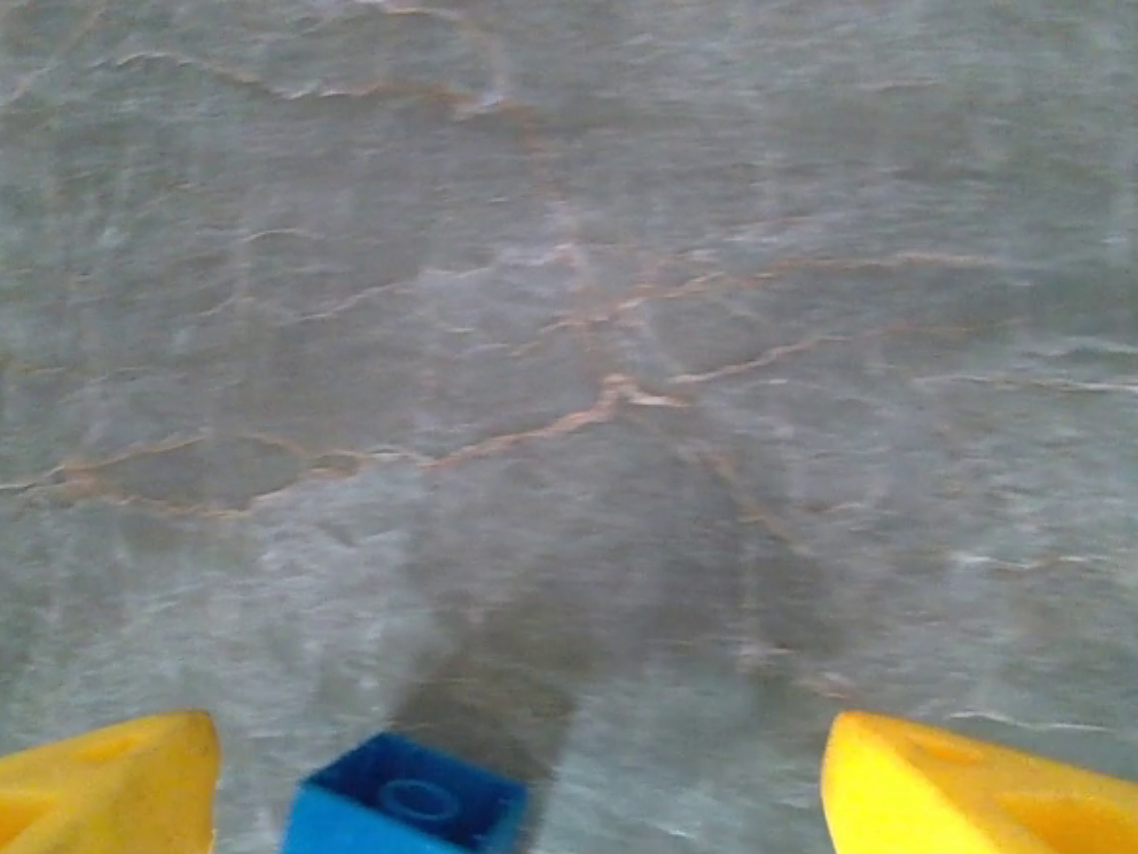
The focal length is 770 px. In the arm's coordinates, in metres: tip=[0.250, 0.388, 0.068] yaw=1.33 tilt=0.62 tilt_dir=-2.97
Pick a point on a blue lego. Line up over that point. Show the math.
Blue lego: pixel (401, 841)
Going straight down, the gripper lands at: (597, 680)
Offset right in the picture ≈ -0.024 m
Offset up in the picture ≈ -0.019 m
Picture right, in the arm's axes = (cos(yaw), sin(yaw)) = (cos(1.33), sin(1.33)) = (0.238, 0.971)
Picture up, in the arm's axes = (-sin(yaw), cos(yaw)) = (-0.971, 0.238)
Move = offset right × picture right + offset up × picture up = -0.024 × (0.238, 0.971) + (-0.019) × (-0.971, 0.238) = (0.013, -0.028) m
Target = tip + move = (0.250, 0.388) + (0.013, -0.028) = (0.263, 0.360) m
Distance to move = √(0.013² + (-0.028)²) = 0.031 m
Lined up before the move (within 0.02 m)? 0.031 ≥ 0.02, so no
